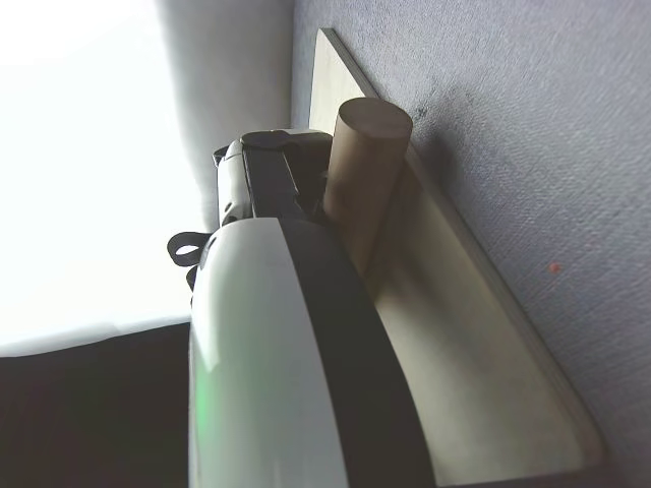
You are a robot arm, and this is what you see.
does the camera sit more than 0.2 metres from the spot at pixel [458, 45]
(Y/N)
N
depth of the spot at pixel [372, 74]
I need it in m. A rough figure will do. Answer in a sentence.
The image puts the spot at pixel [372, 74] at a depth of 0.16 metres.
Taking 0.045 metres as the threshold, is the spot at pixel [532, 72] beyond it from the camera? (Y/N)
Y
Does the camera see the spot at pixel [336, 310] at a greater distance than the spot at pixel [533, 314]? (Y/N)
N
I need the actual distance from the spot at pixel [372, 74] to the spot at pixel [532, 72], not the on-screen one. I need it in m. A rough figure will do. Answer in a sentence.
The Euclidean distance from the spot at pixel [372, 74] to the spot at pixel [532, 72] measures 0.10 metres.
What distance is the spot at pixel [353, 116] from the camera at? I need it in m. A rough figure will do. Answer in a sentence.
Looking through the camera, the spot at pixel [353, 116] is about 0.10 metres away.
